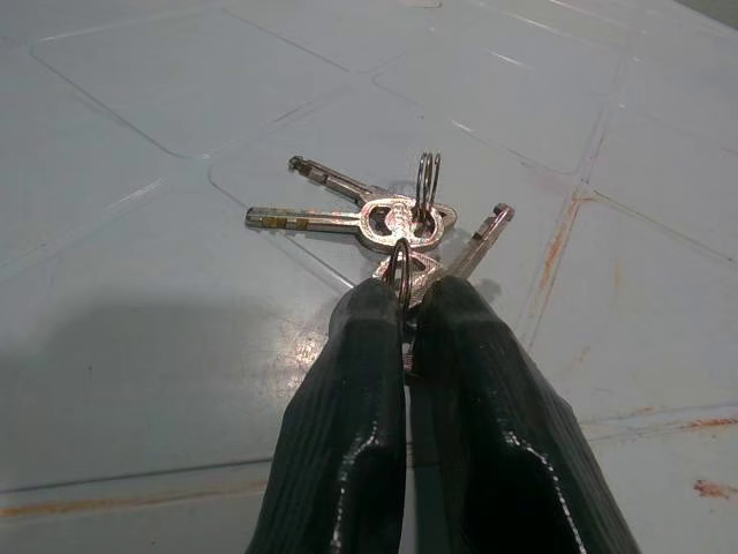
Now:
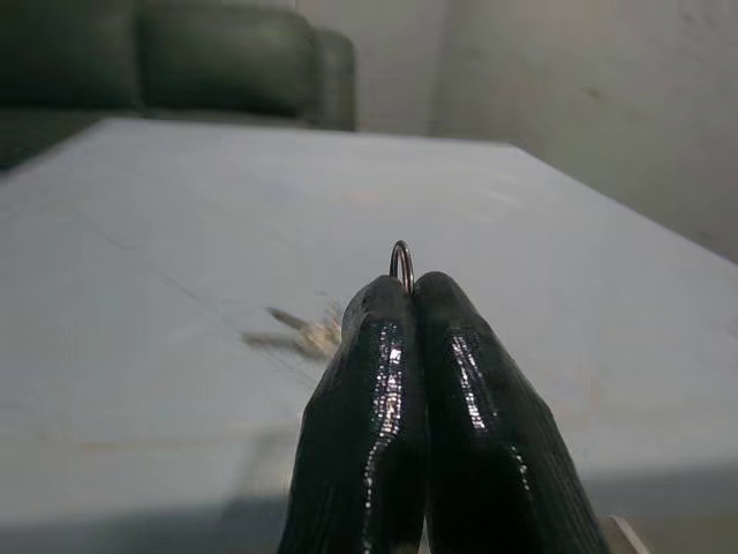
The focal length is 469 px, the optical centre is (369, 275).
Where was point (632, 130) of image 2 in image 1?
out of view
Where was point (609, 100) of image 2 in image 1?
out of view
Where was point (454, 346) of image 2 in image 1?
on the gripper
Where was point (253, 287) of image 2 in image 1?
[177, 112]
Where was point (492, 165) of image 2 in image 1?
out of view
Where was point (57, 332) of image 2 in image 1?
out of view
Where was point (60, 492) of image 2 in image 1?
out of view
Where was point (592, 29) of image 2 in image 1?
out of view
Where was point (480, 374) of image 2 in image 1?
on the gripper
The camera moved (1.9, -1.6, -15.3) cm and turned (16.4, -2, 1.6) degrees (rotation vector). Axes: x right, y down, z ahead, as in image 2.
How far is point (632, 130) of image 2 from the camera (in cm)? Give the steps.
In image 1: out of view, so can't triangulate
Depth ~ 86.4 cm
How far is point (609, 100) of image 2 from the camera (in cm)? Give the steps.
In image 1: out of view, so can't triangulate
Depth ~ 89.9 cm
